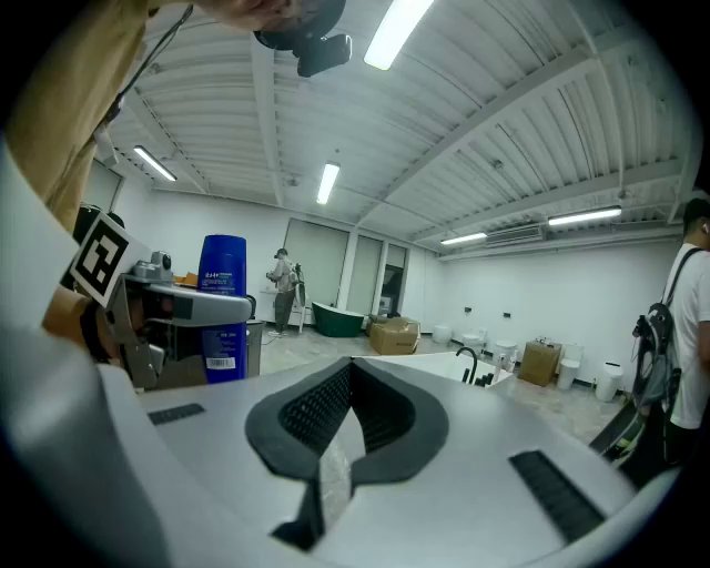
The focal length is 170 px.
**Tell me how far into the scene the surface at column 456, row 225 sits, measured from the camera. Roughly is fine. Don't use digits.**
Three hundred eleven centimetres

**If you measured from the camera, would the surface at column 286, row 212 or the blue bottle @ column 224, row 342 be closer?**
The blue bottle @ column 224, row 342

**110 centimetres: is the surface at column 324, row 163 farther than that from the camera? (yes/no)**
Yes

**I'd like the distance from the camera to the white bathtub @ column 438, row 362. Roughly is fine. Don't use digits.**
One hundred sixty-two centimetres

